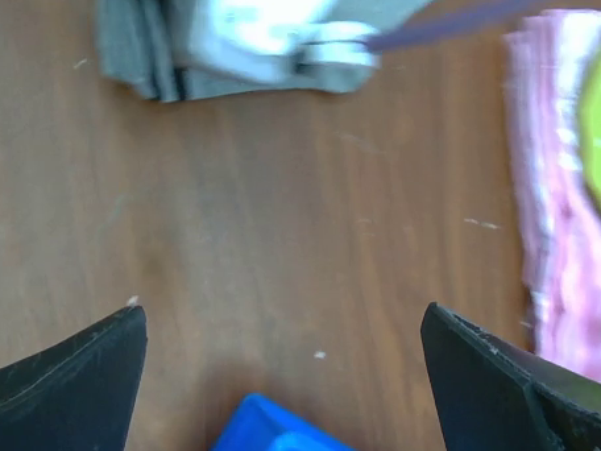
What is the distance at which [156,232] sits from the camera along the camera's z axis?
33.9 centimetres

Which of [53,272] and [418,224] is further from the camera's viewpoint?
[418,224]

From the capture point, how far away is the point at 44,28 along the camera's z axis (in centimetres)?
31.6

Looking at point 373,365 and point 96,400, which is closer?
point 96,400

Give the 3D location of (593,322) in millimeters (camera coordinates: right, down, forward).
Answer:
(257, 85, 454)

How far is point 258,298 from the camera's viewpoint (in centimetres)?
36.4

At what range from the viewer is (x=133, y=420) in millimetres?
334

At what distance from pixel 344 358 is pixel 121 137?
0.728ft

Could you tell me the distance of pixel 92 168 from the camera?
1.068ft

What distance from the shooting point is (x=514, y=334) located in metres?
0.445

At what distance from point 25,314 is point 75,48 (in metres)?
0.168

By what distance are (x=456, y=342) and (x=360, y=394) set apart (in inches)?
11.43

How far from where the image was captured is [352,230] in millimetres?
390

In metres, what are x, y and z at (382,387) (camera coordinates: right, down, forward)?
(0.064, 0.126, 0.400)

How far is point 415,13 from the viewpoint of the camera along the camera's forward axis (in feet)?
1.337

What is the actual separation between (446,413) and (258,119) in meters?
0.272

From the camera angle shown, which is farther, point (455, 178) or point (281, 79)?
point (455, 178)
